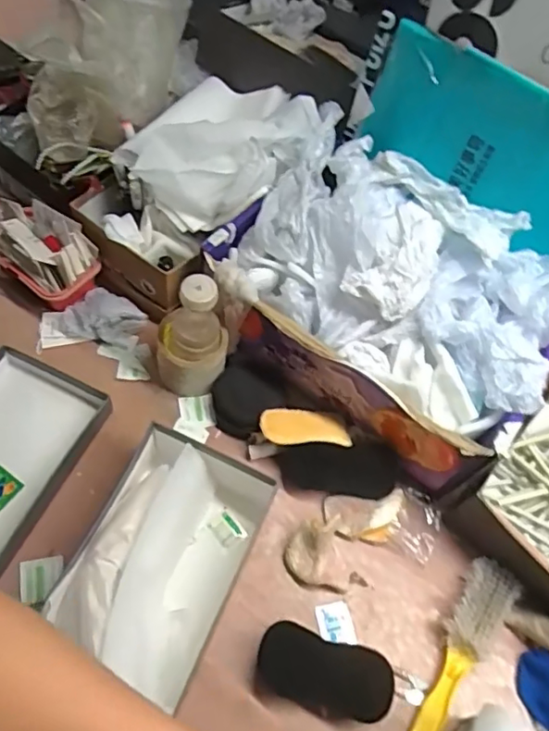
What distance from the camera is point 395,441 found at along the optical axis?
2.266ft

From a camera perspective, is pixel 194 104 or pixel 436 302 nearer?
pixel 436 302

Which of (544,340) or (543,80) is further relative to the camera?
(544,340)

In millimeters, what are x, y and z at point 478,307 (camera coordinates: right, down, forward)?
(233, -69, 677)

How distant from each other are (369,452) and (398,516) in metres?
0.078

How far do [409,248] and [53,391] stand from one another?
474 mm

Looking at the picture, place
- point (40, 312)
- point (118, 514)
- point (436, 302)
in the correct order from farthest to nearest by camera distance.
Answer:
point (40, 312) > point (436, 302) > point (118, 514)

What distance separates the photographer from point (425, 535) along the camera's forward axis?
0.703 meters

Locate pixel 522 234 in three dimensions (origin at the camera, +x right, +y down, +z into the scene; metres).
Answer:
(0.297, -0.160, 0.704)

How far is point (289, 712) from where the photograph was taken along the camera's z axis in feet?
1.945

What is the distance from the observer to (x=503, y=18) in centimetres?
58.9

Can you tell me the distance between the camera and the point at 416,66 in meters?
0.686

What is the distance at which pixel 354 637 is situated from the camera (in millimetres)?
636

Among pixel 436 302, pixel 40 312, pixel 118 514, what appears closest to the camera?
pixel 118 514

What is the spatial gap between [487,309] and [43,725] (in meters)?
0.577

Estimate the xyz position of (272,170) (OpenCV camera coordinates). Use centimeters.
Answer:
(-0.3, -25.0, 71.6)

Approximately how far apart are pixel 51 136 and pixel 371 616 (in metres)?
0.735

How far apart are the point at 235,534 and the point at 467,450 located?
270mm

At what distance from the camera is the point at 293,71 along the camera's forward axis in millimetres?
809

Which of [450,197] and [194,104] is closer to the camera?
[450,197]

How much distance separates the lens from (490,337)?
0.640m

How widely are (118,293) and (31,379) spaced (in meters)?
0.172

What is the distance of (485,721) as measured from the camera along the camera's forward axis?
0.537 meters
